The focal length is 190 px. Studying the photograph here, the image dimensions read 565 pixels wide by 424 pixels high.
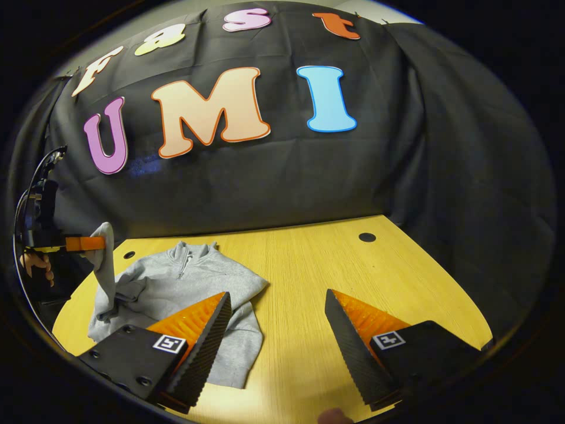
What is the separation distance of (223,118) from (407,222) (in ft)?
2.741

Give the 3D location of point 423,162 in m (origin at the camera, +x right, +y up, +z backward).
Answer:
(0.596, 0.240, -0.609)

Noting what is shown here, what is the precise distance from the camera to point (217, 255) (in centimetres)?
48.2

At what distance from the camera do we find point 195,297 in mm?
315

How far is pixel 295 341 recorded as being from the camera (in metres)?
0.254

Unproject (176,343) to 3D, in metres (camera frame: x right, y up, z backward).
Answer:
(-0.051, -0.073, -0.059)

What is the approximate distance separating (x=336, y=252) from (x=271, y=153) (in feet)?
1.261

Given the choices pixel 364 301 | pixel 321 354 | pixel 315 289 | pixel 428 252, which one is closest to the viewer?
pixel 321 354

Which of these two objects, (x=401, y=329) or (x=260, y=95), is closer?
(x=401, y=329)

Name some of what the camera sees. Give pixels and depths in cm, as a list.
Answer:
- garment (195, 282): 36.5 cm
- desk (371, 277): 38.3 cm

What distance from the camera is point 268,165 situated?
0.572m

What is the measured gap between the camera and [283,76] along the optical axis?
0.469 meters

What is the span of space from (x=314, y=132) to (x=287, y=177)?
0.190 meters

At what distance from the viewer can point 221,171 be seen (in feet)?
1.854

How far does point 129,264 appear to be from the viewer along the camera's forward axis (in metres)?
0.471

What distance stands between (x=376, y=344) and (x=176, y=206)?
2.237 ft

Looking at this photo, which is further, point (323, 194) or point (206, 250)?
point (323, 194)

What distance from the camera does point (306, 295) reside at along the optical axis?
0.361 m
